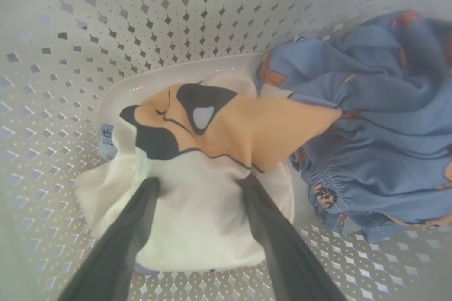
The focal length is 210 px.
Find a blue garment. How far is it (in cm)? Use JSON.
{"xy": [392, 146], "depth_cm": 11.2}
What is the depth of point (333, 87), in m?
0.136
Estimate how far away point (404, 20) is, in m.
0.115
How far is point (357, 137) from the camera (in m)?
0.128
